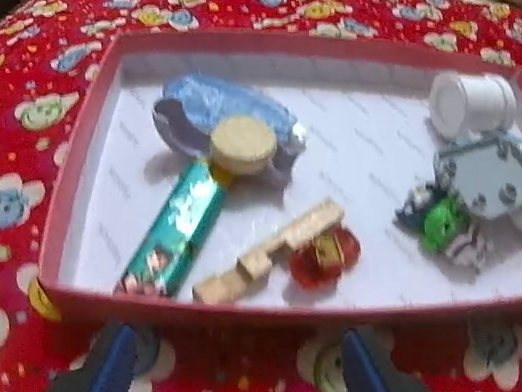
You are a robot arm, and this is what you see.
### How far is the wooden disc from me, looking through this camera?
19.8 centimeters

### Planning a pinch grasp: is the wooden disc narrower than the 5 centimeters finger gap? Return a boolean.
True

